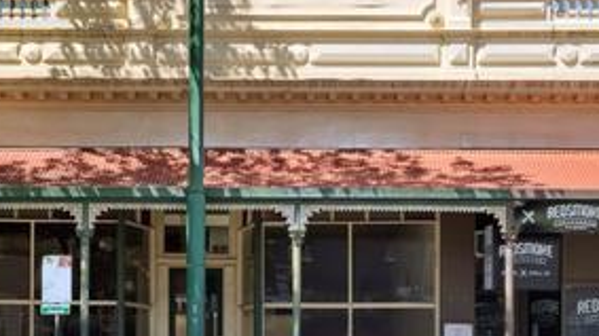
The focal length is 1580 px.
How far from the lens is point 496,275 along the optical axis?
81.9 feet

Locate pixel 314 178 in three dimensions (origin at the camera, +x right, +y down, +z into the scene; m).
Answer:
(0.22, 0.16, 23.91)

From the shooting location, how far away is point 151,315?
26.1 metres

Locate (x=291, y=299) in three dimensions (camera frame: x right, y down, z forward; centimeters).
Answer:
(-13, 207, 2495)

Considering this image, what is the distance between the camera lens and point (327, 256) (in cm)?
2536

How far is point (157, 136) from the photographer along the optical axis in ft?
83.2

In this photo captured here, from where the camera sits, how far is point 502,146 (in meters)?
25.3

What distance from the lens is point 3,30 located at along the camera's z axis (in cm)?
2532

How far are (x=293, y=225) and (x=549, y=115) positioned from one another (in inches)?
203

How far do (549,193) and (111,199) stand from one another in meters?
6.28

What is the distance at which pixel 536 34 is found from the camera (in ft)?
83.1

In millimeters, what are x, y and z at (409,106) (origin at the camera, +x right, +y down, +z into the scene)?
(1764, -984, 25286)

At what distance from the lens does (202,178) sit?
21846mm

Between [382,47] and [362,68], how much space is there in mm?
474

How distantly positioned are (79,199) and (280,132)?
4.08 metres

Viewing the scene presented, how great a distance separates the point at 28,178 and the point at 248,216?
3.81 meters

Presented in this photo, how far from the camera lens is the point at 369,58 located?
25.4 metres

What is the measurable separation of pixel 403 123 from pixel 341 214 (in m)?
1.76
